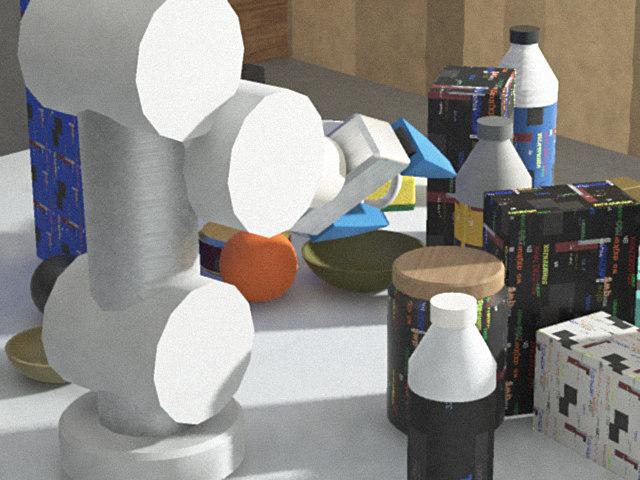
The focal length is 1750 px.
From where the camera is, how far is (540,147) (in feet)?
5.718

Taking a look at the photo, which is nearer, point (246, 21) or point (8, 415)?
point (8, 415)

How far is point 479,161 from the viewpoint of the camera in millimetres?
1461

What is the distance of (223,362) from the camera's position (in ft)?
3.956

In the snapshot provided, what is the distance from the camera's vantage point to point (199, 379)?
3.902 ft

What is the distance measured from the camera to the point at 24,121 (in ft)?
6.401

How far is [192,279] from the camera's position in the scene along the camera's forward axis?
118.3 cm

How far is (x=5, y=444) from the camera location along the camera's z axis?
127.5 centimetres

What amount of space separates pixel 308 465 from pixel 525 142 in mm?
597

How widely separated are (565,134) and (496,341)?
3.755 meters

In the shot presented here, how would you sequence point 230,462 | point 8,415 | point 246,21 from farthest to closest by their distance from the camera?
point 246,21 → point 8,415 → point 230,462

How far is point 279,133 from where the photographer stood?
45.77 inches

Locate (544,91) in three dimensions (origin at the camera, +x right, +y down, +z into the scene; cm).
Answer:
(22.1, -14.6, 172.5)

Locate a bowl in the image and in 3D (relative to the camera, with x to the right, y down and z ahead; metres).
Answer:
(359,258), at (0.036, 0.017, 1.606)

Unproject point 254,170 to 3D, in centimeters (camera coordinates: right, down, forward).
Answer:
(-4.3, -4.6, 115.0)

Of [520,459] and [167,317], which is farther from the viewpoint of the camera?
[520,459]

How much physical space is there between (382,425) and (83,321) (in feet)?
0.814

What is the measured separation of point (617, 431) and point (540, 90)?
1.904 feet
